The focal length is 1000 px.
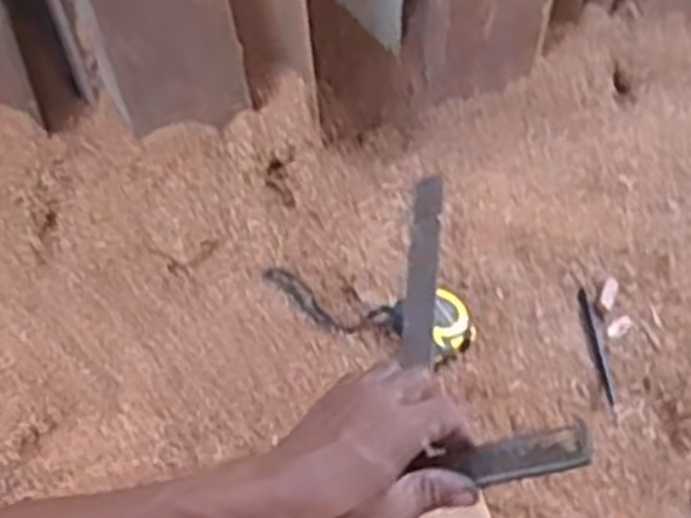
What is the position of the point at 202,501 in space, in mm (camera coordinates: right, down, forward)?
(-76, 129, 520)

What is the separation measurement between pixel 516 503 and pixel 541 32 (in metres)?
0.54

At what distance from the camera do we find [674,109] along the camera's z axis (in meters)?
1.16

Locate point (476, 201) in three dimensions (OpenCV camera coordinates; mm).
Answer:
(133, -57, 1042)

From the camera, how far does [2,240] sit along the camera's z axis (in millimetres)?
796

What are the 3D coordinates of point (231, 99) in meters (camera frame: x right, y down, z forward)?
(-0.104, -0.144, 0.919)

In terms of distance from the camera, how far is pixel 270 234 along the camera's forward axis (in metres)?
0.92

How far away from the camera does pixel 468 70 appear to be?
3.675ft

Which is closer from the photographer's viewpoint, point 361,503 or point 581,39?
point 361,503

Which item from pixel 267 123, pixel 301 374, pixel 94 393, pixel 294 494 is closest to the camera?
pixel 294 494

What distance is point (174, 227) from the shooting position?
871 millimetres

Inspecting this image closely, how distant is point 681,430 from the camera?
927mm

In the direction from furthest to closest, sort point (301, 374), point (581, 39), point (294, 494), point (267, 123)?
point (581, 39)
point (267, 123)
point (301, 374)
point (294, 494)

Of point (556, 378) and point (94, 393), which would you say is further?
point (556, 378)

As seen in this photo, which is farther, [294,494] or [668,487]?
[668,487]

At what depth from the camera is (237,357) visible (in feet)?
2.72

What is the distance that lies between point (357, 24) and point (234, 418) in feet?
1.65

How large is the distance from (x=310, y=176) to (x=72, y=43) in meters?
0.27

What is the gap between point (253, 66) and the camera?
3.121 feet

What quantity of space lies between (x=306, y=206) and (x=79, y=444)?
1.133ft

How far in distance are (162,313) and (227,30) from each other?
0.25 metres

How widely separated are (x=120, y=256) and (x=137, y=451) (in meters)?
0.18

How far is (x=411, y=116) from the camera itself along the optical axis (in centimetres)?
113.6
